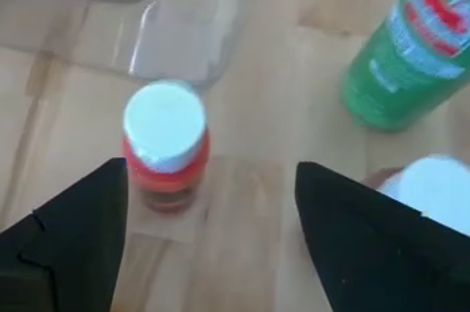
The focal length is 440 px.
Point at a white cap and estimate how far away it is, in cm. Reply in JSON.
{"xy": [164, 110], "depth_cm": 14.3}
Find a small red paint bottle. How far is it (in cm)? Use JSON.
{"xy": [164, 143], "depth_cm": 14.0}
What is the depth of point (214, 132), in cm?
24.6
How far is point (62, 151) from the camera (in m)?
0.242
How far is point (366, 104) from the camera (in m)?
0.233
